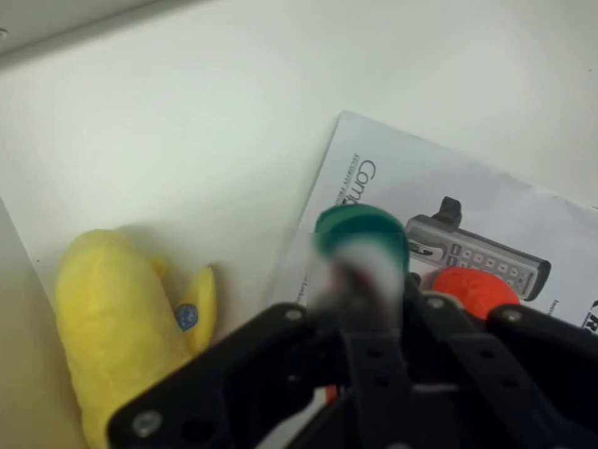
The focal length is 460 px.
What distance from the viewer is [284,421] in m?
0.117

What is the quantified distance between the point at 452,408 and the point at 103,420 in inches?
6.72

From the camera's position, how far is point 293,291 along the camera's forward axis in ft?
0.839

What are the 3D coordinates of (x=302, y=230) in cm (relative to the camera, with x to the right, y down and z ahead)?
(0.2, 0.3, 25.3)

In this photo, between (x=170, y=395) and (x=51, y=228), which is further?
(x=51, y=228)

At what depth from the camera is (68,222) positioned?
23.9cm

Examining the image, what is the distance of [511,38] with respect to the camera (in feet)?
0.858

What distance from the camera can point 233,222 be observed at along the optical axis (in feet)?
0.824

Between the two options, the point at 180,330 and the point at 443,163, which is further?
the point at 443,163

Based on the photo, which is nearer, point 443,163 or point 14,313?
point 14,313

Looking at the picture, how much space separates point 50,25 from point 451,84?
207mm

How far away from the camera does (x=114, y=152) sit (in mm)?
238

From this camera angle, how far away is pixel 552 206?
0.895 feet

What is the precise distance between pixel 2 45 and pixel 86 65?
3.7 cm

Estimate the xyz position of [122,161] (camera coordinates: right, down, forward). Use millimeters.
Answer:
(-94, -34, 239)

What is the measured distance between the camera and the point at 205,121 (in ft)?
0.798

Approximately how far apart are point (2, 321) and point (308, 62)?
0.639ft

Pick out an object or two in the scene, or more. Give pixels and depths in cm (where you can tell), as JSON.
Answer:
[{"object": "yellow plush", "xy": [113, 311], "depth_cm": 19.1}, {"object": "watermelon", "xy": [362, 221]}, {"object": "printed booklet", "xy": [587, 244], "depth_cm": 27.9}]
